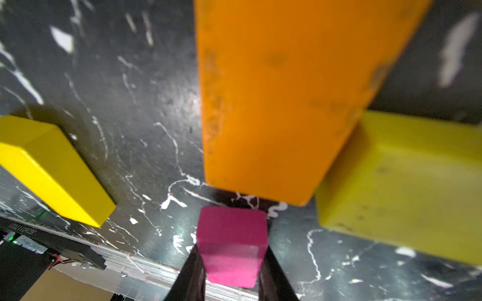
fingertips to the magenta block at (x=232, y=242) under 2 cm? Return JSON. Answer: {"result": false}
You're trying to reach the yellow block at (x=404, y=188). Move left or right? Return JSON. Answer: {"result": "right"}
